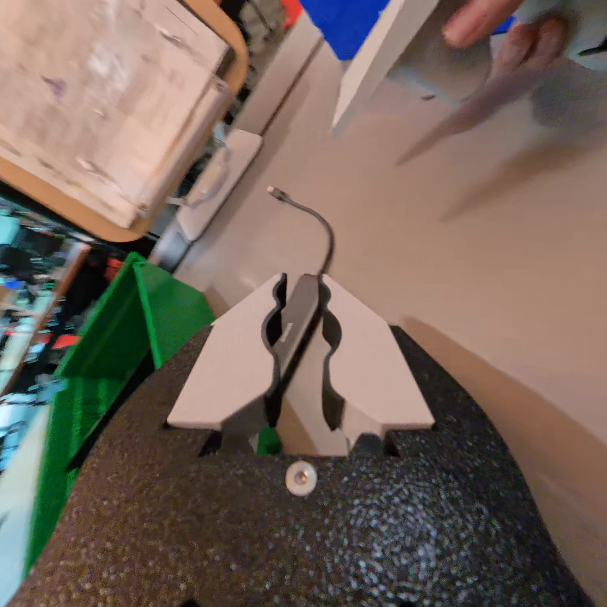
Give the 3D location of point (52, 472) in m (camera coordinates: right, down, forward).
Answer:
(-0.258, 0.174, 0.263)

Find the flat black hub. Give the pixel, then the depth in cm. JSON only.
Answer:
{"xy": [297, 323], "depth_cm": 24.5}

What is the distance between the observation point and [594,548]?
108mm

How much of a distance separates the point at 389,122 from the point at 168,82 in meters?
0.29

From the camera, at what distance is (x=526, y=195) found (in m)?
0.17

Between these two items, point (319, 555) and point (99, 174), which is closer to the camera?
point (319, 555)

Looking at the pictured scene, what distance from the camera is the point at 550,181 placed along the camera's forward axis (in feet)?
0.53

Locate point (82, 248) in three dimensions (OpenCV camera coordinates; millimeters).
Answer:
(-1194, -298, 1375)

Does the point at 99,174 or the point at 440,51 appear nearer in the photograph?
the point at 440,51

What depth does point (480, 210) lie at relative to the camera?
0.18 meters

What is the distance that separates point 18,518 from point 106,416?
499mm

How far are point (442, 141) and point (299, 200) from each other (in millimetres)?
160

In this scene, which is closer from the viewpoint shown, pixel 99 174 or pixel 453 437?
pixel 453 437

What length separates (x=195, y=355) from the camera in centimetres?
8.3

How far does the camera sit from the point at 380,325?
0.10 metres

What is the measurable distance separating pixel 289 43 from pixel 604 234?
64.8 cm

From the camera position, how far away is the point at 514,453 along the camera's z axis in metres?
0.13

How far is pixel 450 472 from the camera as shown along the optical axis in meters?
0.05
